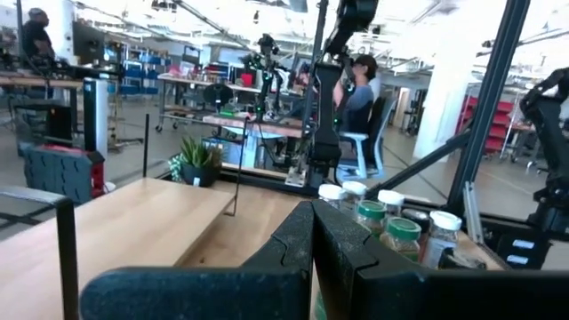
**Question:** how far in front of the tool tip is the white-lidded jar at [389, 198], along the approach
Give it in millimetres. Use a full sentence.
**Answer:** Along the tool axis, the white-lidded jar at [389, 198] sits beyond the tool tip by 356 millimetres.

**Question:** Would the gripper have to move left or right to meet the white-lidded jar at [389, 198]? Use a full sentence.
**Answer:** With respect to the fingers, the white-lidded jar at [389, 198] is located on the right.

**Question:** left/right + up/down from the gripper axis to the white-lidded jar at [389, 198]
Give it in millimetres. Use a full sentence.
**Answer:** The sideways and vertical offset from the gripper's axis to the white-lidded jar at [389, 198] is 170 millimetres right and 177 millimetres down.

